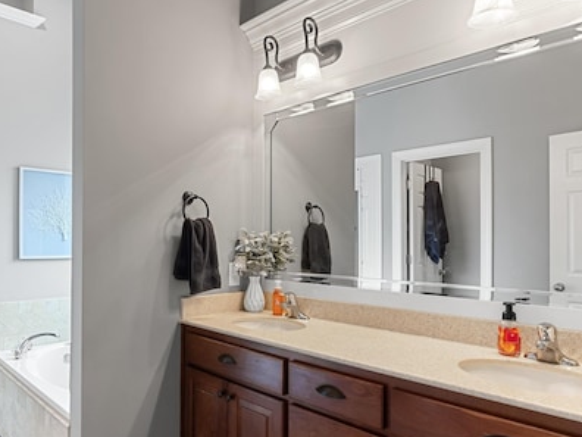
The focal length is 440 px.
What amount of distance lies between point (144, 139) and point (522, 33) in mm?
1537

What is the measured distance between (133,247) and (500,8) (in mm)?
1661

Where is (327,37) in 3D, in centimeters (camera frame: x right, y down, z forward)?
(16, -90, 230)

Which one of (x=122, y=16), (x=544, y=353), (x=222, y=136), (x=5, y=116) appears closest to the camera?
(x=544, y=353)

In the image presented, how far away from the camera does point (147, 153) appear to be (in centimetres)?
199

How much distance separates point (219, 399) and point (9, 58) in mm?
2727

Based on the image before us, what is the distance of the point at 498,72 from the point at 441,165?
384 mm

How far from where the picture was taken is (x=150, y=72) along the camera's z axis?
6.64 feet

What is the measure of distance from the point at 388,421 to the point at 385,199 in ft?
3.36

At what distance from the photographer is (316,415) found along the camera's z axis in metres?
1.55

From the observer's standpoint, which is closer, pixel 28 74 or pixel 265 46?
pixel 265 46

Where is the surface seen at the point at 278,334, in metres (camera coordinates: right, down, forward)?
(-0.06, 0.48, 1.82)

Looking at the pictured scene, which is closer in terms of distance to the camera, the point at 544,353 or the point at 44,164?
the point at 544,353

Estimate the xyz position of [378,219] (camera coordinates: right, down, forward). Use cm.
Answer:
(39, 1, 213)

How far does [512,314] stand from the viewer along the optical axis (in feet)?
5.49

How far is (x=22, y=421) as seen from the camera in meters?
2.16

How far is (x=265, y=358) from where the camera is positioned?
1715 mm

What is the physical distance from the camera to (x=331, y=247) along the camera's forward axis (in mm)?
2303

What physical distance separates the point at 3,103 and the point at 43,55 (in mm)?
492

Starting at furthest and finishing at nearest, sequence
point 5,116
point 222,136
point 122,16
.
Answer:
point 5,116 > point 222,136 > point 122,16

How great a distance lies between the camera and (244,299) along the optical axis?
7.91 ft

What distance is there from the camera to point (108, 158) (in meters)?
1.84

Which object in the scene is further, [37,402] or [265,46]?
[265,46]
